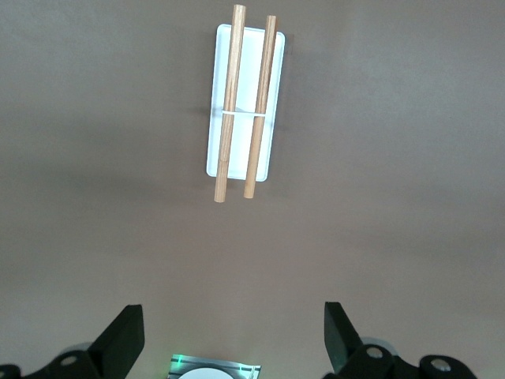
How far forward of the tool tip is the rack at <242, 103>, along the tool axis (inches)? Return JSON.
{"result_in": 13.3}
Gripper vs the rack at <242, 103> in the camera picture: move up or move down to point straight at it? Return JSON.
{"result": "up"}
